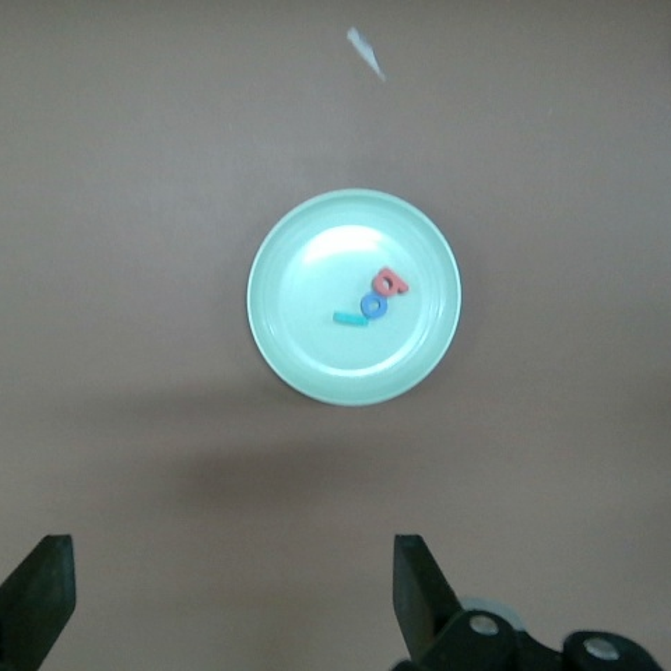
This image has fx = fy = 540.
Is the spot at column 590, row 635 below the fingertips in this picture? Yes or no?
Yes
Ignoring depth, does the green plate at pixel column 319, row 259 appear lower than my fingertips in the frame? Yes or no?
No
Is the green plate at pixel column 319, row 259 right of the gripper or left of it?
Right
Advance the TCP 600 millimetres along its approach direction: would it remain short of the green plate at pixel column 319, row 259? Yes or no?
No
